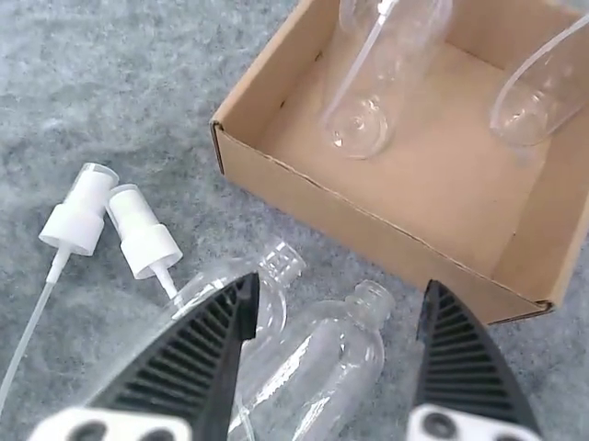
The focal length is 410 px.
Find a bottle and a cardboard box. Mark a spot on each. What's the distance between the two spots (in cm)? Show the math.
Bottle: pixel (304, 386), depth ≈ 18.3 cm
Cardboard box: pixel (446, 207), depth ≈ 22.2 cm
Difference across the image ≈ 11.1 cm
Depth difference = 22.2 − 18.3 = 3.9 cm
Total distance = √(difference across the image² + depth difference²) = √(11.1² + 3.9²) = 11.8 cm
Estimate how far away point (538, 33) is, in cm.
22.6
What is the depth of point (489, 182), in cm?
23.0
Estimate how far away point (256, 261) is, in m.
0.203
